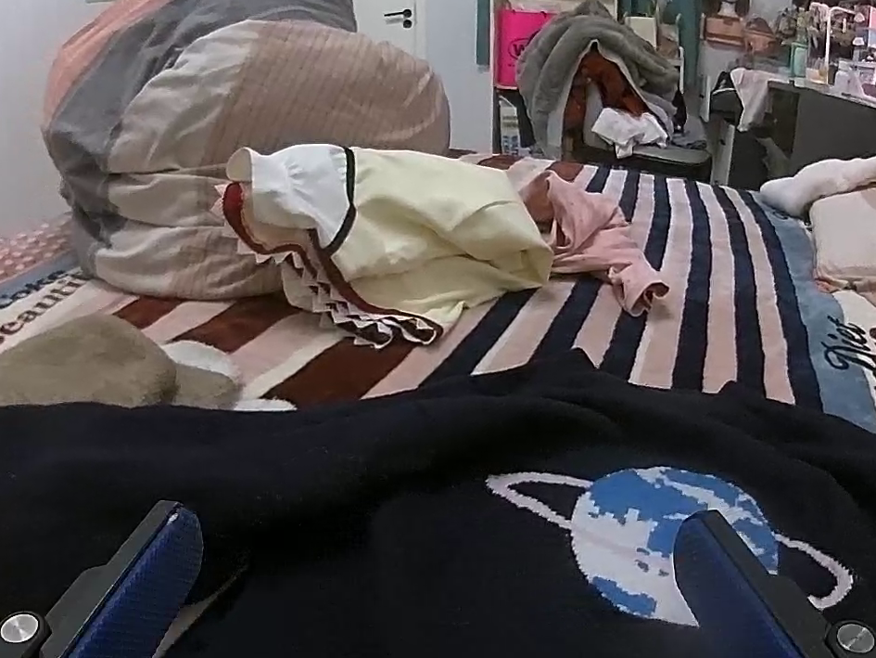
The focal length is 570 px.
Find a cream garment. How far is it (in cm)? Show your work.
Location: (387, 246)
Opposite edges: (235, 235), (551, 260)
Apparent size = sqrt((551 - 235)^2 + (260 - 235)^2) = 317 px
True size: about 35.2 cm
Depth = focal length * true size / apparent size = 570 * 35.2 / 317 = 63.3 cm
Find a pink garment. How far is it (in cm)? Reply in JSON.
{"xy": [588, 225], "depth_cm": 72.9}
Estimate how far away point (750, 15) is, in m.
2.171
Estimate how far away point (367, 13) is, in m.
2.894
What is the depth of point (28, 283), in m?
0.695
